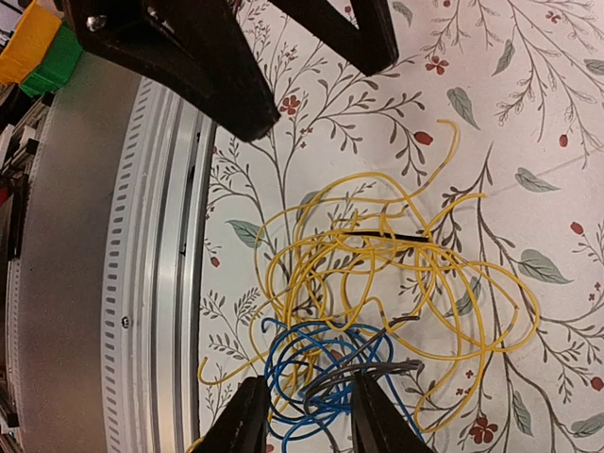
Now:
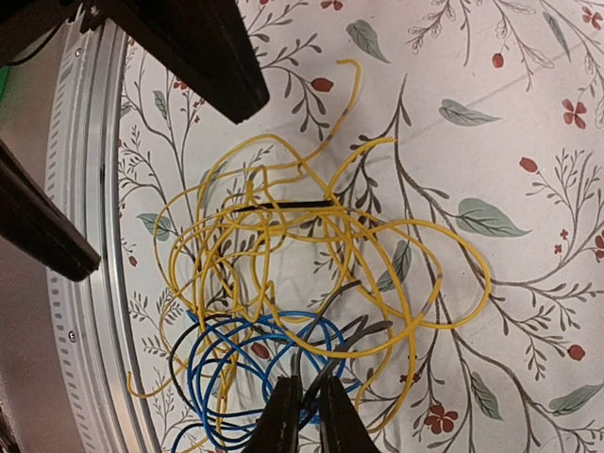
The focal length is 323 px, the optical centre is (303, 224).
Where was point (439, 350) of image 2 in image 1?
[491, 370]
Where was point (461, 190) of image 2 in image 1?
[525, 242]
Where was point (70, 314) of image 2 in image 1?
[127, 301]
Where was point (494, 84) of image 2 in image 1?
[559, 160]
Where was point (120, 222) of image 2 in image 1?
[205, 223]
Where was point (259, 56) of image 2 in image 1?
[367, 100]
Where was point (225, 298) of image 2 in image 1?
[310, 308]
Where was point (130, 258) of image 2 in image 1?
[212, 258]
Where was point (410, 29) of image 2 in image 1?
[498, 103]
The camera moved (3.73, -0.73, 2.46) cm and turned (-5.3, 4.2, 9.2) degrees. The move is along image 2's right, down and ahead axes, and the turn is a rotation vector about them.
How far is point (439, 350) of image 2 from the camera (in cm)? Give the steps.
In image 1: (491, 370)
Lens distortion: too large to triangulate
Estimated depth ~ 11.9 cm
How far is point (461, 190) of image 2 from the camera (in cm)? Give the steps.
In image 1: (525, 242)
Lens distortion: too large to triangulate
Estimated depth ~ 11.9 cm
